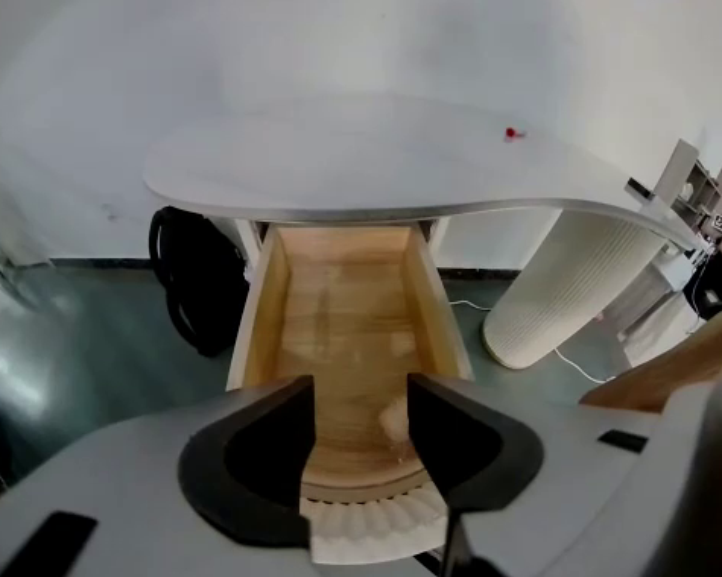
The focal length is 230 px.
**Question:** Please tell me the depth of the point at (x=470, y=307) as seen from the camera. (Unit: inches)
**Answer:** 37.4 in

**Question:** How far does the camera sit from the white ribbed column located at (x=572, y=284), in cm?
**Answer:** 47.7 cm

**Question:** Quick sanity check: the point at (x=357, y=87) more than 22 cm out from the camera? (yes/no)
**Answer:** yes

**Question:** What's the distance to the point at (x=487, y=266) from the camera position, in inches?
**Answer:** 38.9 in

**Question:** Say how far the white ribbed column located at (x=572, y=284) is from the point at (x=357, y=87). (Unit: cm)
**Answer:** 77.5 cm

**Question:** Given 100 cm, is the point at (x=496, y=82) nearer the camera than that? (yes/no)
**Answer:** yes

